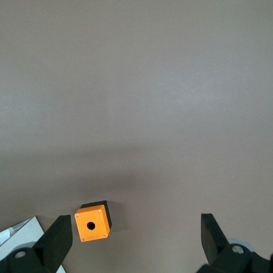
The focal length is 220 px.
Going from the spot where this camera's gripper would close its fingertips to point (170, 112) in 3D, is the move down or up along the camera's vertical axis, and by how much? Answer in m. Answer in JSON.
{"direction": "up", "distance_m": 0.125}

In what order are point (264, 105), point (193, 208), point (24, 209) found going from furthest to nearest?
point (24, 209) > point (193, 208) > point (264, 105)

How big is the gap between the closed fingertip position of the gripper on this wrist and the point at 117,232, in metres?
0.526

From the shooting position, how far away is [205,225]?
0.133 metres

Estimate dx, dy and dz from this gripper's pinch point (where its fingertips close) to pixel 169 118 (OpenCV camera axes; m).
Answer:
(0.088, -0.110, 0.426)

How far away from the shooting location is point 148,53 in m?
0.576

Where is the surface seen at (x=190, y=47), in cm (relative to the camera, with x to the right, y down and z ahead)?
(14.0, -23.2, 56.4)

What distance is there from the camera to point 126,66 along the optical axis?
58.5cm

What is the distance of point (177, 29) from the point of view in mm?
562

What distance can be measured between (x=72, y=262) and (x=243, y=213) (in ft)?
1.707

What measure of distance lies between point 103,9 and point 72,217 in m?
0.575

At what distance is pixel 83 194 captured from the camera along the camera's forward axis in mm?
636

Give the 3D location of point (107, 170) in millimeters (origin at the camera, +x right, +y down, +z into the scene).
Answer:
(-81, 94, 621)

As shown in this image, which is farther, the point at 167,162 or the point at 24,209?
the point at 24,209

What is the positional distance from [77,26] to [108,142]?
0.316 meters

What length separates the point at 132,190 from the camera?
62.1 cm

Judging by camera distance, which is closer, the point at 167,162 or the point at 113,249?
the point at 167,162

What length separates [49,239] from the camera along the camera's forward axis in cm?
12.1

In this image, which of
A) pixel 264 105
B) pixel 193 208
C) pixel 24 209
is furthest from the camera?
pixel 24 209

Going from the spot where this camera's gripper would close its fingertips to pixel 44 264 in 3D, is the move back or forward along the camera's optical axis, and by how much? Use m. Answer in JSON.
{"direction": "back", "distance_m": 0.048}

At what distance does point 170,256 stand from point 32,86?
0.618 m

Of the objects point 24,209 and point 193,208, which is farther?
point 24,209

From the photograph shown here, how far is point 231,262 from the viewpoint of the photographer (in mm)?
92

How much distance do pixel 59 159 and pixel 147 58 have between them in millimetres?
367

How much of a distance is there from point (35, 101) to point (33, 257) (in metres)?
0.581

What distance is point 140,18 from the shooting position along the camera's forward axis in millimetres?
568

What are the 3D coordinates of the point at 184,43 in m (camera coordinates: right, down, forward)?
(0.125, -0.242, 0.565)
